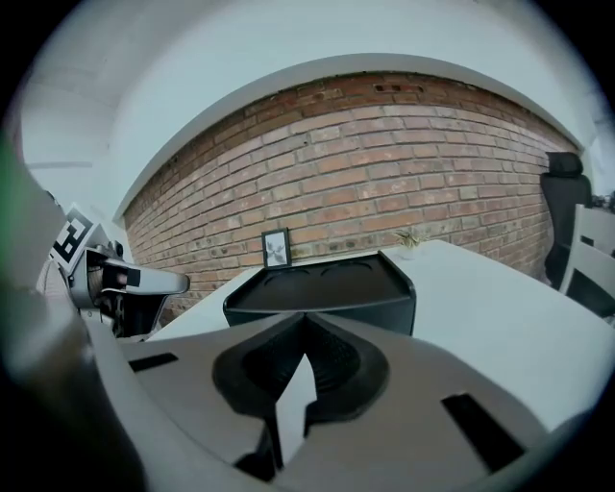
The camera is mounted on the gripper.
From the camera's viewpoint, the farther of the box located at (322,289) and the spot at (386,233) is the spot at (386,233).
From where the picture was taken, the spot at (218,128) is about 506 mm away.
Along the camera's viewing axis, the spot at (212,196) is 582 mm out.
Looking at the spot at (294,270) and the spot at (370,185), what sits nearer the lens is the spot at (294,270).
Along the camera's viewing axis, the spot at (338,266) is 253 mm out.
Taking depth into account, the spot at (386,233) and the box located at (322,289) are 401 mm apart.
